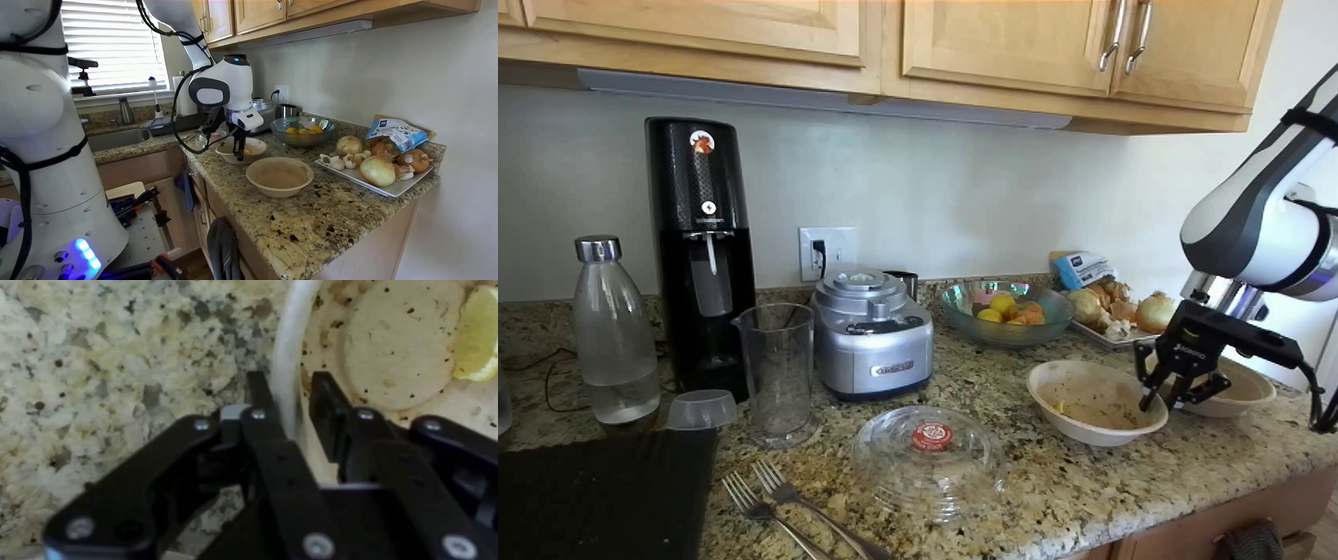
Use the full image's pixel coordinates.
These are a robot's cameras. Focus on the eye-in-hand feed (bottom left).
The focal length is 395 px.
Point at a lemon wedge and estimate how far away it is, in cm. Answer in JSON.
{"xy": [485, 334], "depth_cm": 19.4}
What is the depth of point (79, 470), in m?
0.196
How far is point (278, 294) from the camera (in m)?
0.199
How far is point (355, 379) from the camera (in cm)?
20.8
